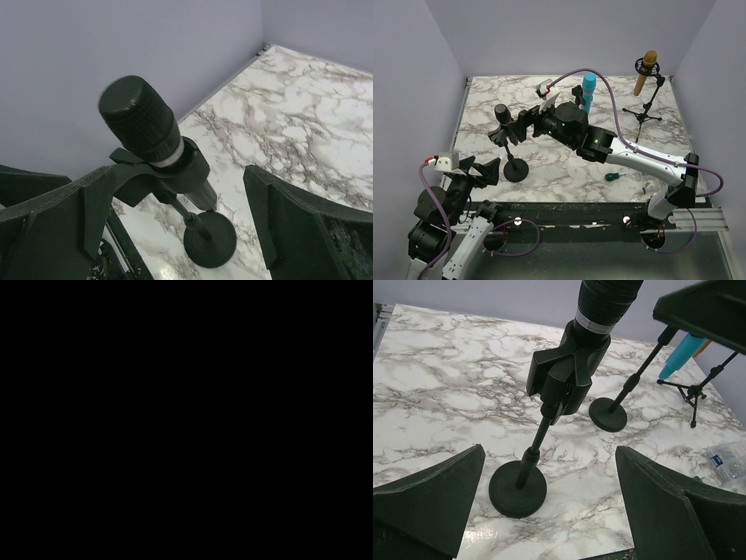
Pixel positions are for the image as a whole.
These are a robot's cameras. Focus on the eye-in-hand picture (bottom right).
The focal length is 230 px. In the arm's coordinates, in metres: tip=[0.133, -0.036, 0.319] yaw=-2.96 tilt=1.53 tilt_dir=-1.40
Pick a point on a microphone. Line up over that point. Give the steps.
Microphone: pixel (606, 300)
Spot straight below the gripper: (505, 540)
Gap right in the image ≈ 0.023 m
Gap up in the image ≈ 0.098 m
Image right, in the arm's axes = (cos(yaw), sin(yaw)) = (cos(-2.96), sin(-2.96)) = (-0.984, -0.181)
Image up, in the arm's axes = (-sin(yaw), cos(yaw)) = (0.181, -0.984)
Move = gap right × image right + gap up × image up = 0.023 × (-0.984, -0.181) + 0.098 × (0.181, -0.984) = (-0.005, -0.101) m
Goal = tip + move = (0.133, -0.036) + (-0.005, -0.101) = (0.128, -0.137) m
Distance to move = √((-0.005)² + (-0.101)²) = 0.101 m
Lined up before moving (within 0.02 m)? 0.101 ≥ 0.02, so no
